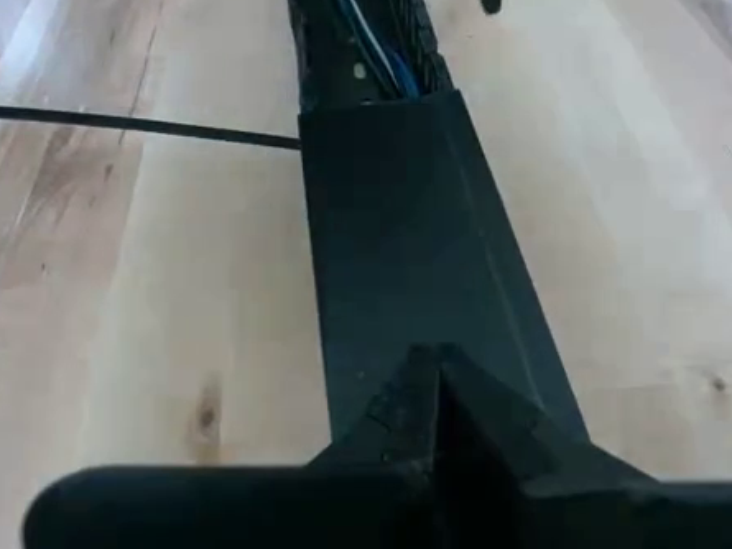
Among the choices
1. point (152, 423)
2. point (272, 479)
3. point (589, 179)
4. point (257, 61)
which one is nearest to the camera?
point (272, 479)

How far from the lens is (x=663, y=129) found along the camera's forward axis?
188 millimetres

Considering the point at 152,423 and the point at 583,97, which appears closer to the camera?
the point at 152,423

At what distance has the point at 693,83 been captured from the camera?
0.200 m

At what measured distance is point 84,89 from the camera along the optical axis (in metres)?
0.225

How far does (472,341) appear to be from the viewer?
0.121 metres

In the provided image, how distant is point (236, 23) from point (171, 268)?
127mm

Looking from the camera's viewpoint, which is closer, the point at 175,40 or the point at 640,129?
the point at 640,129

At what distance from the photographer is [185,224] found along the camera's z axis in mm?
184

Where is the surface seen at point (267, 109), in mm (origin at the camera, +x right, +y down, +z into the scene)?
(-38, -65, 209)

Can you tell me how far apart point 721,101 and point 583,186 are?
7.1cm

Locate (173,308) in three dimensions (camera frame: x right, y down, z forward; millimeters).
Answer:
(-59, 10, 167)

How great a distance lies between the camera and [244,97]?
8.41 inches

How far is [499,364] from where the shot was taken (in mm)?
118

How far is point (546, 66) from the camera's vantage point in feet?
0.687

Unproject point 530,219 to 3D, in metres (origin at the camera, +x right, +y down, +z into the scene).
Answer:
(0.054, -0.018, 0.172)

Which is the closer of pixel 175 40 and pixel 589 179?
pixel 589 179

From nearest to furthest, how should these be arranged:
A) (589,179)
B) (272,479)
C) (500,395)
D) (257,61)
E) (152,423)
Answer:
(272,479) < (500,395) < (152,423) < (589,179) < (257,61)

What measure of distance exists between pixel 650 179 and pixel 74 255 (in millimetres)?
195

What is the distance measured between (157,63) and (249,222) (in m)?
0.099

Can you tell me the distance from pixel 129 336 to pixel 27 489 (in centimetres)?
4.7

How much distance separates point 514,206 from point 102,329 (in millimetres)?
136

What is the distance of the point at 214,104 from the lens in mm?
213
